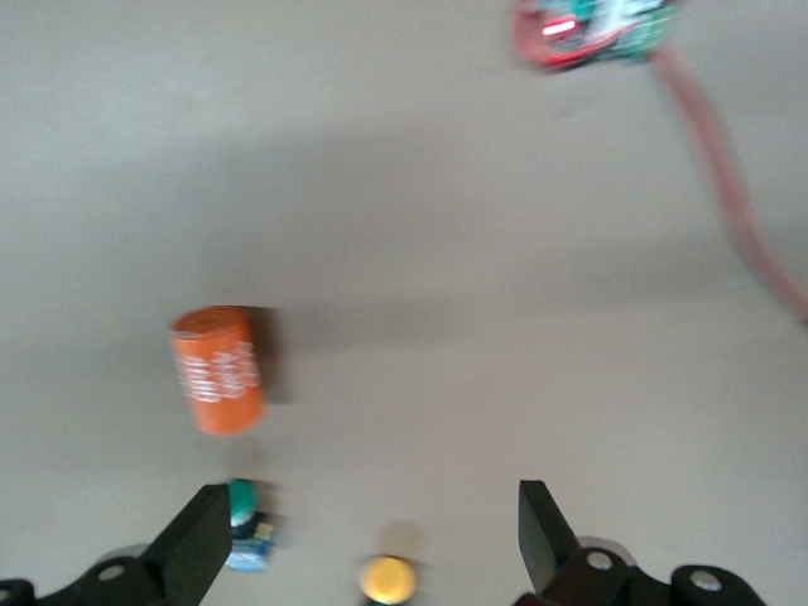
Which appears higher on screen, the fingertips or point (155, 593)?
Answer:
the fingertips
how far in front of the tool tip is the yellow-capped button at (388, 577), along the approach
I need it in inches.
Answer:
9.2
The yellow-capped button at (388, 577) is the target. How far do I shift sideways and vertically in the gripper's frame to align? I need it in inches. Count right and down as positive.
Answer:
-0.3, 7.4
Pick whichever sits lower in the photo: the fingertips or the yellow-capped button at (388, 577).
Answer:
the yellow-capped button at (388, 577)
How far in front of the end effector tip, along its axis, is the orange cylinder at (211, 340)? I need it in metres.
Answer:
0.152
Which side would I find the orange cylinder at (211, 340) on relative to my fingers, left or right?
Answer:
left
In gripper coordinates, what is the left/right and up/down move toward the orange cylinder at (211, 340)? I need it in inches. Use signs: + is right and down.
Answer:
-4.6, -1.1
